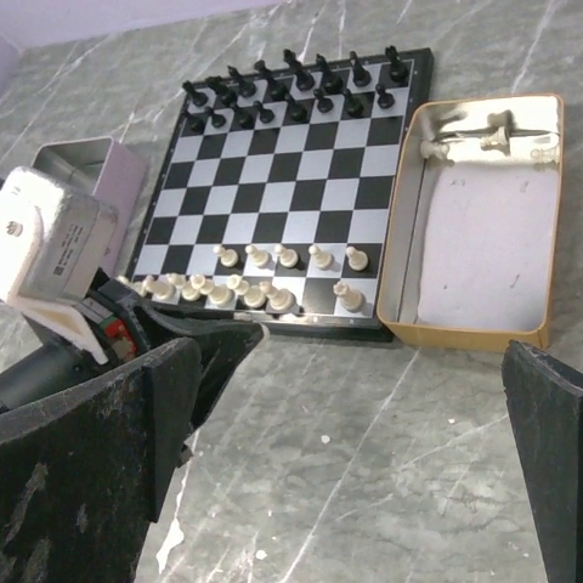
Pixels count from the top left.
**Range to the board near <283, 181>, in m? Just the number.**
0.492

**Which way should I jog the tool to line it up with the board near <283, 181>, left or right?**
left

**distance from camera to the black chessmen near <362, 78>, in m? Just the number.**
0.501

